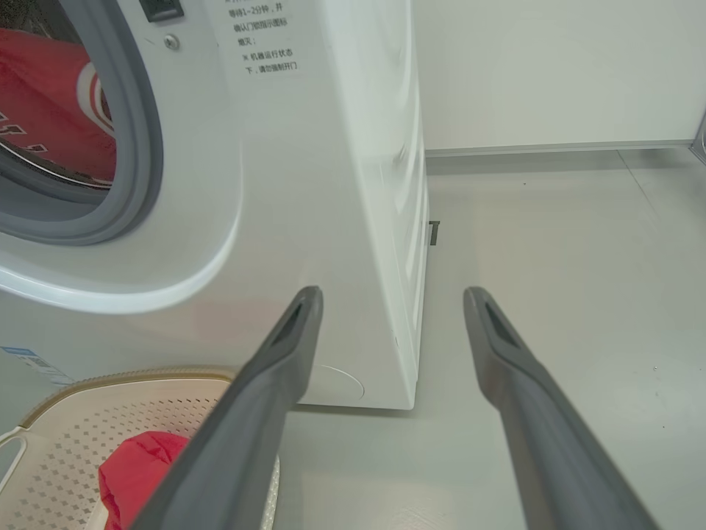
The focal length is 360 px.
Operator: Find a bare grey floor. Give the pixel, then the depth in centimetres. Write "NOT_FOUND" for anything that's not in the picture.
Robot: <607, 294>, 54.2cm
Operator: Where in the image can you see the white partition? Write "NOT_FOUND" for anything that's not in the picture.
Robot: <568, 74>
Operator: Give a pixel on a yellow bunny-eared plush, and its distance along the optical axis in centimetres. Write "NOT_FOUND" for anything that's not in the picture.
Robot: NOT_FOUND
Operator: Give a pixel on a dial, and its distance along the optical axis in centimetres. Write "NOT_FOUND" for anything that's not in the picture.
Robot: NOT_FOUND
